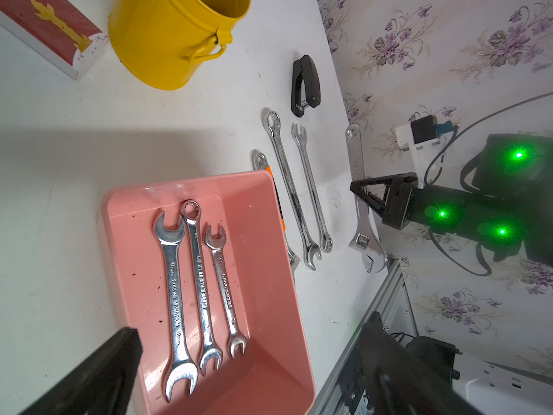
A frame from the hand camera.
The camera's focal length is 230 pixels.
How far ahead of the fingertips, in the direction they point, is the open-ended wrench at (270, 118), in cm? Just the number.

34

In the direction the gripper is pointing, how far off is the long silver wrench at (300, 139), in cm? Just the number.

38

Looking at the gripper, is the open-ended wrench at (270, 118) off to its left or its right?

right

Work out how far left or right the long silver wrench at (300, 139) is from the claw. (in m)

right: 0.09

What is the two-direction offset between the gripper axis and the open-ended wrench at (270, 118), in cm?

right: 3 and up: 3

